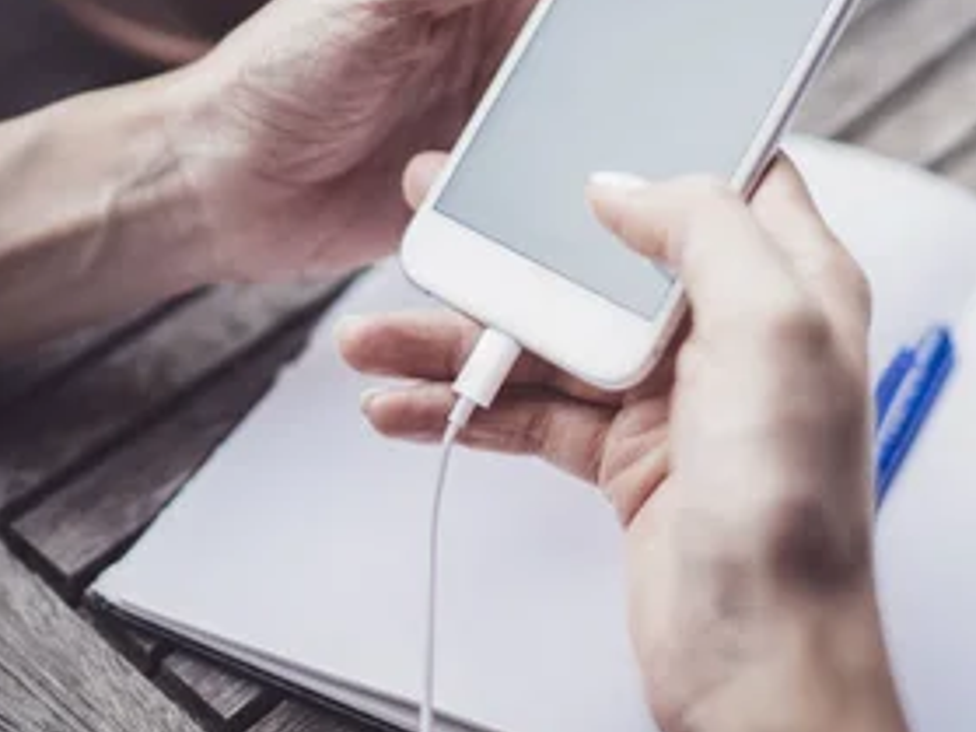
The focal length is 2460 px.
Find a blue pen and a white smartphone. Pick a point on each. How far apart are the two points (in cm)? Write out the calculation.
Blue pen: pixel (911, 401), depth ≈ 54.7 cm
White smartphone: pixel (662, 54), depth ≈ 54.2 cm
Gap across the image ≈ 9.4 cm
Depth gap = 54.7 − 54.2 = 0.5 cm
Straight-line distance = √(gap across the image² + depth gap²) = √(9.4² + 0.5²) = 9.4 cm
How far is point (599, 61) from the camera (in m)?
0.545
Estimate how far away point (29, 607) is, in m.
0.525
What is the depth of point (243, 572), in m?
0.522
